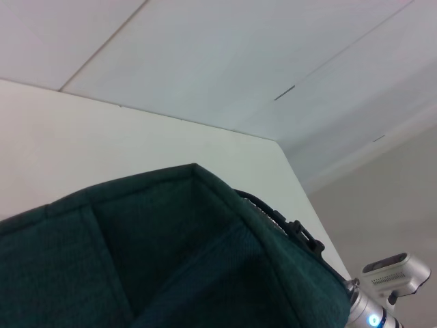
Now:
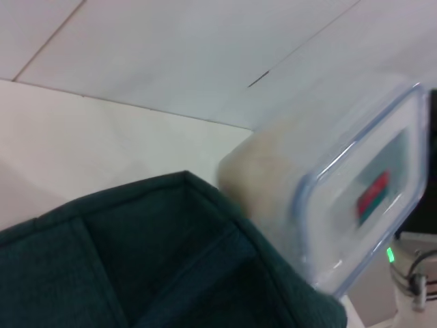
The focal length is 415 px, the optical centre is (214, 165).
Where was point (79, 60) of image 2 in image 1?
[120, 73]
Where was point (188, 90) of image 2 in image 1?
[217, 102]
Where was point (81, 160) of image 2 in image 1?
[118, 166]
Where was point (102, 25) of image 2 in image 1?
[143, 42]
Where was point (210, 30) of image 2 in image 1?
[241, 46]
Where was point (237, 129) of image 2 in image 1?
[262, 140]
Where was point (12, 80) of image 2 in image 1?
[58, 90]
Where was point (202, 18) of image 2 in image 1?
[234, 36]
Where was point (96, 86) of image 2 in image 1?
[133, 97]
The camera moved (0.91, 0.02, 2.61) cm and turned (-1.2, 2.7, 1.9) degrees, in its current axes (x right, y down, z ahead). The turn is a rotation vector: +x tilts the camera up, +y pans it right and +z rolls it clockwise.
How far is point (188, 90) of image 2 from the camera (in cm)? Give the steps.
In image 1: (217, 102)
Lens distortion: small
Corrected for the turn = (217, 102) rotated by (1.2, -2.7, -1.9) degrees = (195, 93)
Disparity in x = 195 - 188 = 7 px, too small to triangulate
Depth ≈ 62.3 cm
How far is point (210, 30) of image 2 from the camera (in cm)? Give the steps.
In image 1: (241, 46)
Lens distortion: small
Corrected for the turn = (241, 46) rotated by (1.2, -2.7, -1.9) degrees = (217, 36)
Disparity in x = 217 - 210 = 7 px, too small to triangulate
Depth ≈ 50.8 cm
